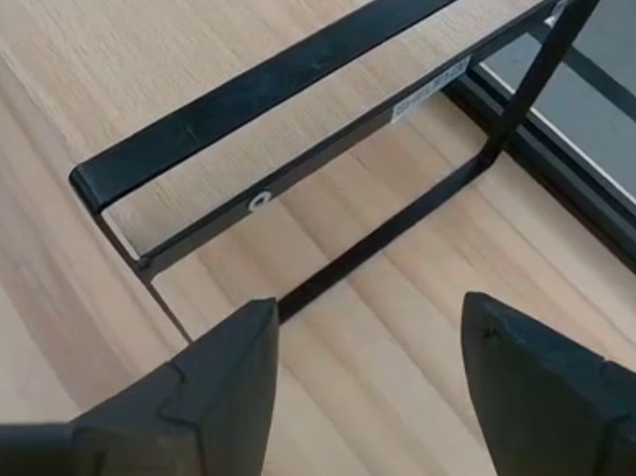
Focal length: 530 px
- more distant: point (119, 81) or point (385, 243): point (385, 243)
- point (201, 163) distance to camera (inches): 5.6
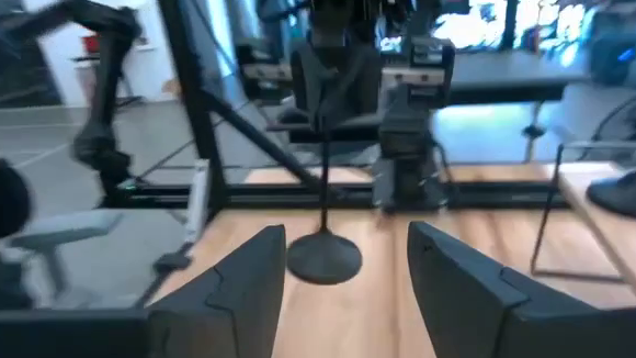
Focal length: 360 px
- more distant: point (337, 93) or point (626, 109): point (626, 109)
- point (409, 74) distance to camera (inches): 11.3
